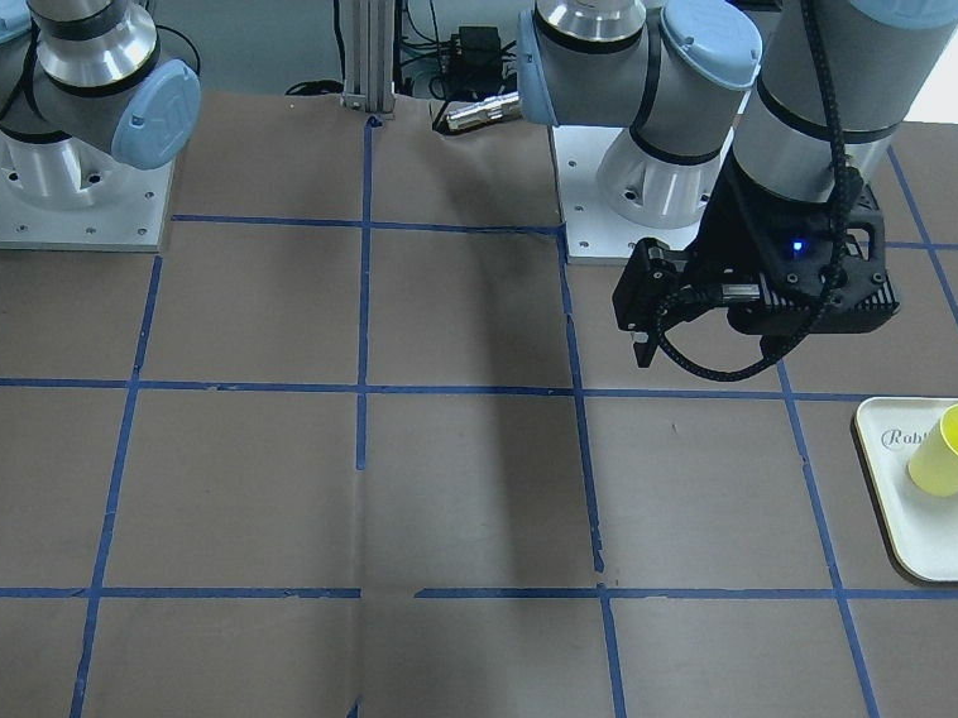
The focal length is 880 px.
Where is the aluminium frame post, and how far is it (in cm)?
(369, 25), 109.3 cm
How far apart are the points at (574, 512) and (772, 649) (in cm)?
22.9
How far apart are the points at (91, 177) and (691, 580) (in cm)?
82.9
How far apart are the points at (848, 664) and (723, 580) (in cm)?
13.5
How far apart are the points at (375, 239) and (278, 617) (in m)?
0.493
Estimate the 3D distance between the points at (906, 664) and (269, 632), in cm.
60.7
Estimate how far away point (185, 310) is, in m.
1.015
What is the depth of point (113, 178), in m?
1.075
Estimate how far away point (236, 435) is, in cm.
93.5
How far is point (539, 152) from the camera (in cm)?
115.9
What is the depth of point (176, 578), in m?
0.852
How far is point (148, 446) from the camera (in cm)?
92.0
